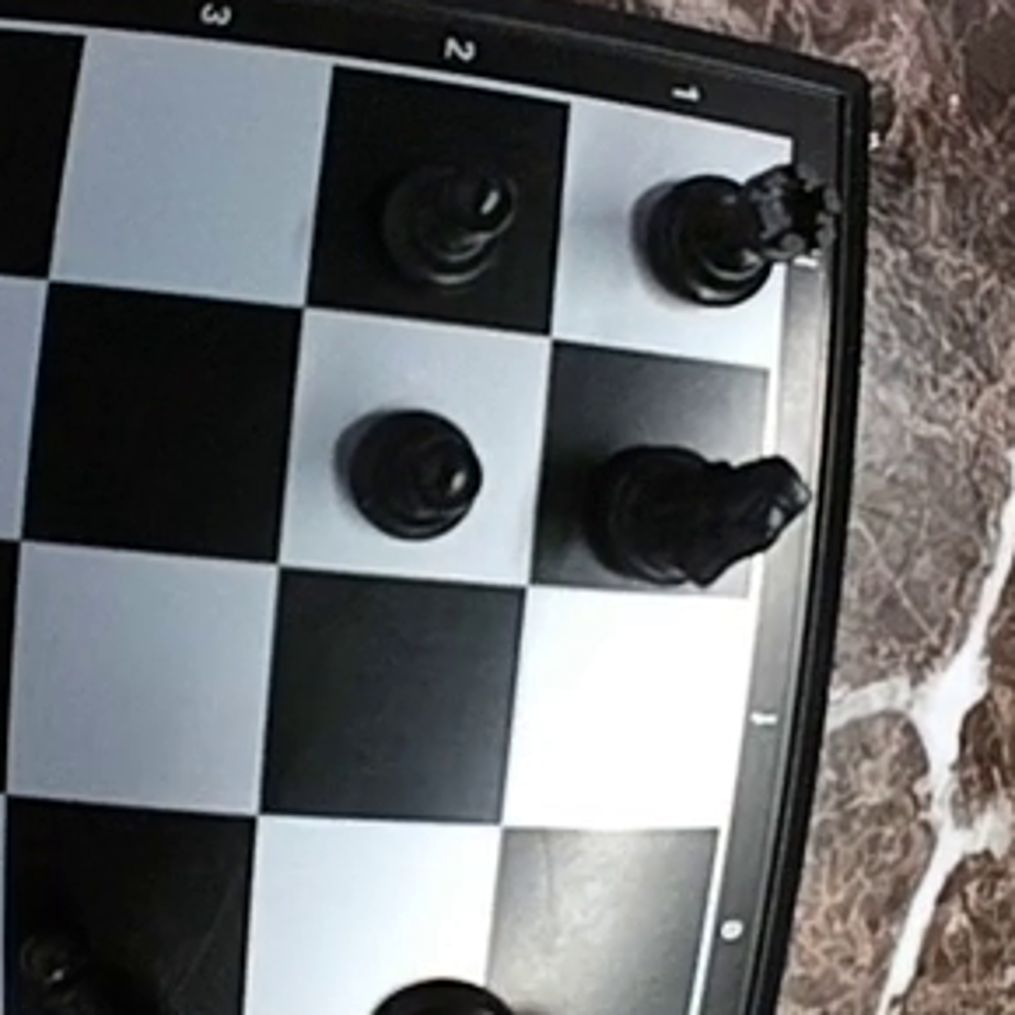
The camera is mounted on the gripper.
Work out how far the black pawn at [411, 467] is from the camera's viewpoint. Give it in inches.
5.6 inches, roughly.
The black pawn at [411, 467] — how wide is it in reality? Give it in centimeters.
1.6 centimeters
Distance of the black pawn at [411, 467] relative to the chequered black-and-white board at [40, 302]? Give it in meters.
Looks like 0.049 meters.
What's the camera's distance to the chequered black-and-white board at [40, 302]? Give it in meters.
It's roughly 0.139 meters from the lens.
